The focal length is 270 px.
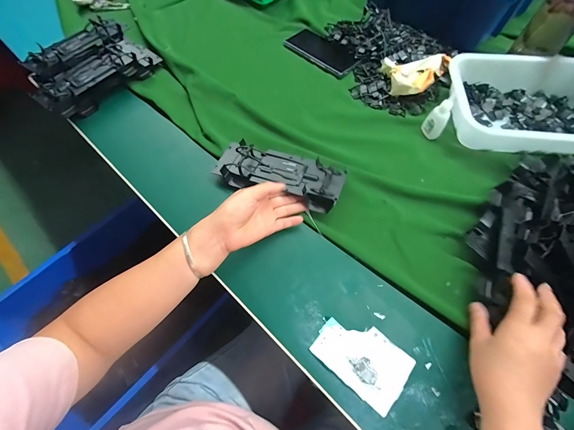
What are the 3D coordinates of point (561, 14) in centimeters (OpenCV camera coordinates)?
(40.8, -29.8, 40.0)

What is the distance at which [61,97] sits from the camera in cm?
44.7

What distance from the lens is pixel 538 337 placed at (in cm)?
25.5

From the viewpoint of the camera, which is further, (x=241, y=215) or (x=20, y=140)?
(x=20, y=140)

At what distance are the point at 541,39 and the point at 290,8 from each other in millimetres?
482

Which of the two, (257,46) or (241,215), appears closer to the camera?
(241,215)

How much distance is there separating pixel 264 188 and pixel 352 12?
1.896 feet

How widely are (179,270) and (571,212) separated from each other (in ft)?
1.51

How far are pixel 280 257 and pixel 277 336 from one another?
0.10 metres

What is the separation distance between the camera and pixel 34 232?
3.769 ft

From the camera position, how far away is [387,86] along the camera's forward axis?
0.48 metres

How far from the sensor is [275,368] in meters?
0.46

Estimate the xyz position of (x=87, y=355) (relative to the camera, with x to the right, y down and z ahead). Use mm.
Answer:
(-212, 150, 286)

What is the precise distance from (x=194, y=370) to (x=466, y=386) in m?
0.41

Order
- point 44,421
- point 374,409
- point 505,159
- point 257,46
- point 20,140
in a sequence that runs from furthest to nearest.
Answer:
point 20,140 → point 257,46 → point 505,159 → point 374,409 → point 44,421

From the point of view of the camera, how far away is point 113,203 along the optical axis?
4.130 feet

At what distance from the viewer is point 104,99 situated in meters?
0.50

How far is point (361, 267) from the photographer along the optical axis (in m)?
0.35

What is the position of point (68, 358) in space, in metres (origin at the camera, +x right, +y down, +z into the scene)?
(-0.203, 0.133, 0.249)

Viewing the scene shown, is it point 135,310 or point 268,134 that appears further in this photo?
point 268,134

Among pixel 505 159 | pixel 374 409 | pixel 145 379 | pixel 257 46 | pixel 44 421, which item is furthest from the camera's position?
pixel 145 379

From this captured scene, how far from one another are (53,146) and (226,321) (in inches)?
51.97

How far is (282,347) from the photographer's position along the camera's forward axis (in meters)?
0.32
